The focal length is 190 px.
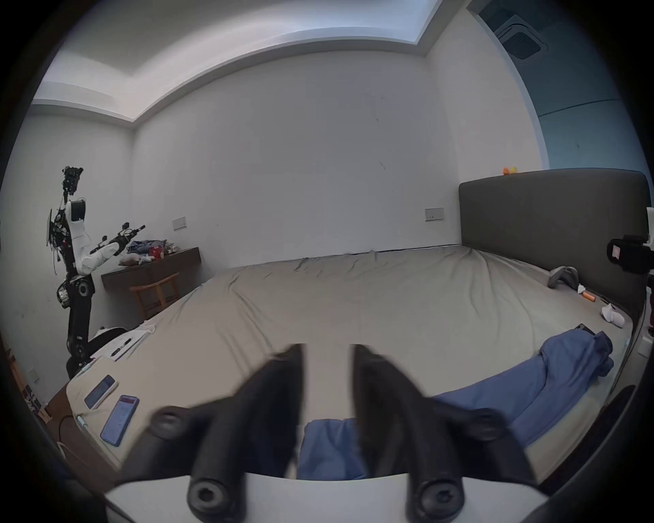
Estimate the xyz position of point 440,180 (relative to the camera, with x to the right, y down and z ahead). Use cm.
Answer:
(90.3, -65.4, 129.1)

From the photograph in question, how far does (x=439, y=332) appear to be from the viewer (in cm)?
43.7

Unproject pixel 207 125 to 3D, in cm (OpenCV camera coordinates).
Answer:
(-105.0, -119.7, 119.6)

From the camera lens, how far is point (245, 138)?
4.077 ft

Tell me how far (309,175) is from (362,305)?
41.53 inches

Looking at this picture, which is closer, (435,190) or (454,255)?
(454,255)

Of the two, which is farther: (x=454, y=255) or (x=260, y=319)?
(x=454, y=255)

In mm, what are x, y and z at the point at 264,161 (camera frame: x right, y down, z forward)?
(-481, -769, 1294)

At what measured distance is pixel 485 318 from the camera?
0.429 m

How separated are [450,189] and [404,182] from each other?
1.356ft

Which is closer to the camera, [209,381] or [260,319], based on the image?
[209,381]

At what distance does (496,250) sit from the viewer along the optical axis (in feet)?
3.110

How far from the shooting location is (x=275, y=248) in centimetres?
145.8

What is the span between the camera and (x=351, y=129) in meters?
1.225

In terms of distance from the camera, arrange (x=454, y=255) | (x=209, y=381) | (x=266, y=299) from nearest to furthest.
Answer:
(x=209, y=381), (x=266, y=299), (x=454, y=255)

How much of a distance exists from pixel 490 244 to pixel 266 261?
1.656 metres

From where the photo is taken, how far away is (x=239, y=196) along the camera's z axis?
136.3 cm

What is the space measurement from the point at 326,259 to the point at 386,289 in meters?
0.652

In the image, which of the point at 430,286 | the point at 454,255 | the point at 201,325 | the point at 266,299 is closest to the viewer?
the point at 201,325

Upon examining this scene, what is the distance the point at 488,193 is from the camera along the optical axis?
3.040 ft

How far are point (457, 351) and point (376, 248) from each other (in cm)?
113.1

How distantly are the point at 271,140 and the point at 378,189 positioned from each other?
0.899 meters

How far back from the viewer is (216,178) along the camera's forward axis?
1324mm
